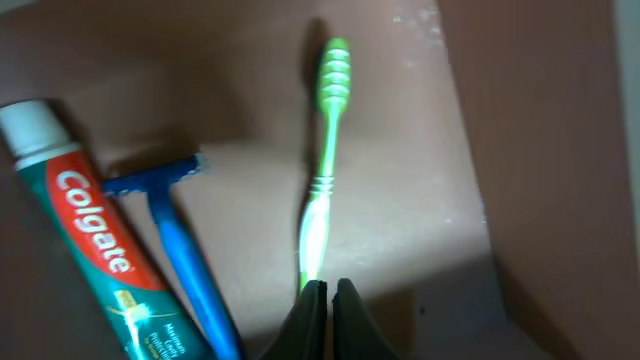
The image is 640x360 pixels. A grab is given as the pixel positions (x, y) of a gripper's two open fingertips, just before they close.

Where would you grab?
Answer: [[288, 166], [352, 172]]

